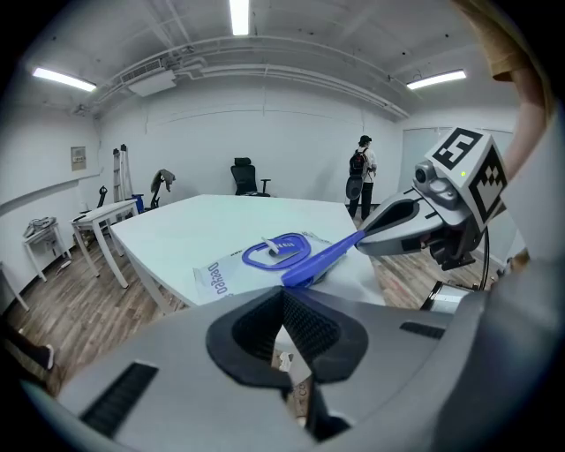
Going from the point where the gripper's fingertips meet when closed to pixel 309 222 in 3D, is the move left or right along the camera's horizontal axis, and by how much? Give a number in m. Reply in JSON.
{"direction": "right", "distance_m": 0.080}

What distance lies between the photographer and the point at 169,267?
0.18 metres

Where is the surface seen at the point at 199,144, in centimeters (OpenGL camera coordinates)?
(-164.7, 161.6, -224.2)

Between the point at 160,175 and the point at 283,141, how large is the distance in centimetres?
246.4

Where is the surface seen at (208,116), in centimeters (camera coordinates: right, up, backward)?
(-145.3, 217.5, -206.4)

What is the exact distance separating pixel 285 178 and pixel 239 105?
184.8 cm

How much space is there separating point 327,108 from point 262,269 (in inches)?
144.06

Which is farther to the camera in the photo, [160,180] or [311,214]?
[160,180]

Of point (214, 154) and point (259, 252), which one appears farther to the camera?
point (214, 154)

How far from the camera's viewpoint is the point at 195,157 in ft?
7.60

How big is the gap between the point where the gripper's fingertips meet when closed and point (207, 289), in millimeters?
104

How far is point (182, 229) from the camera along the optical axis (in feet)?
1.06

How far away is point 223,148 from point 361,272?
3008mm

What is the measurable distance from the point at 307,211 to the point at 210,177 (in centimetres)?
273.3

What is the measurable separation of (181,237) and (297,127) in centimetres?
309.5

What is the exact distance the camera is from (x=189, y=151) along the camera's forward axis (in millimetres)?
2241

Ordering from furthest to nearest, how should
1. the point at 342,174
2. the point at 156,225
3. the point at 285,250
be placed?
the point at 342,174 > the point at 156,225 > the point at 285,250

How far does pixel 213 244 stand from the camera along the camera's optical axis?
0.862 ft

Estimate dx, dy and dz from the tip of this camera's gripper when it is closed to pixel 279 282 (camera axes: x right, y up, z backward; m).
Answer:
(-0.009, -0.016, -0.037)

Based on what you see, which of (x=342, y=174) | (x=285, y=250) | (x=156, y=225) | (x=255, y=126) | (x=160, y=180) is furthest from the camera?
(x=342, y=174)

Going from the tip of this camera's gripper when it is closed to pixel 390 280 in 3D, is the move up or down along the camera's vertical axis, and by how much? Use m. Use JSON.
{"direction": "down", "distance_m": 0.523}

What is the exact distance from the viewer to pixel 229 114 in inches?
84.31

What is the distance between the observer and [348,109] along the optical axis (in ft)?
7.99

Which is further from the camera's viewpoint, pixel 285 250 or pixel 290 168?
pixel 290 168

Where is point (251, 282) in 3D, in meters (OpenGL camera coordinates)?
(-0.035, -0.071, -0.148)

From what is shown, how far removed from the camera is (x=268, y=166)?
8.842 ft

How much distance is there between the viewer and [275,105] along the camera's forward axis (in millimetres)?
2230
